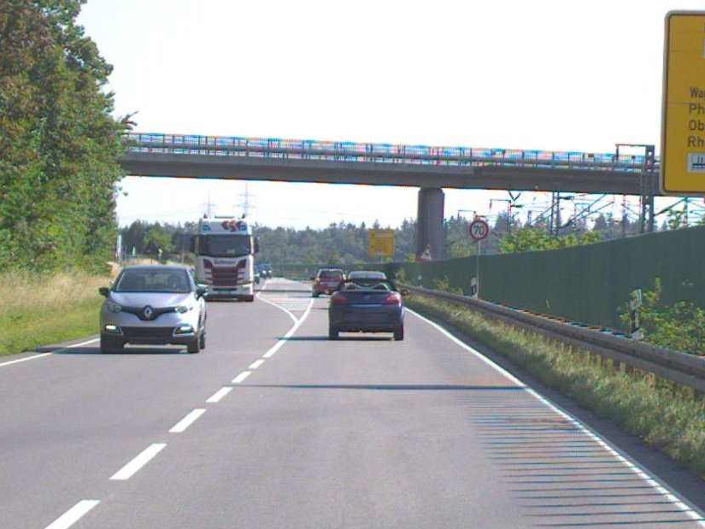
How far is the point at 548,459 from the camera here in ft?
75.8

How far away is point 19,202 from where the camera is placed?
255 ft

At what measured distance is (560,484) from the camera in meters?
20.5

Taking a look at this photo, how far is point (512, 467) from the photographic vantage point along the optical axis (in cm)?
2196

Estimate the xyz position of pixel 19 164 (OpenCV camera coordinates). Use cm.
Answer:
(-864, -258, 7620)

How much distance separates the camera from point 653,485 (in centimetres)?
2018

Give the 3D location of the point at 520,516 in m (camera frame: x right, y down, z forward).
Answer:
(1.02, 1.52, 17.68)

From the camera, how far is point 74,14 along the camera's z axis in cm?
7757

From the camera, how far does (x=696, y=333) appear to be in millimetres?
28295

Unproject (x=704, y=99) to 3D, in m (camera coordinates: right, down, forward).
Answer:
(4.79, -2.24, 39.82)

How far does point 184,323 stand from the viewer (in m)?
52.9

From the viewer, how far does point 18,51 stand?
75590 mm
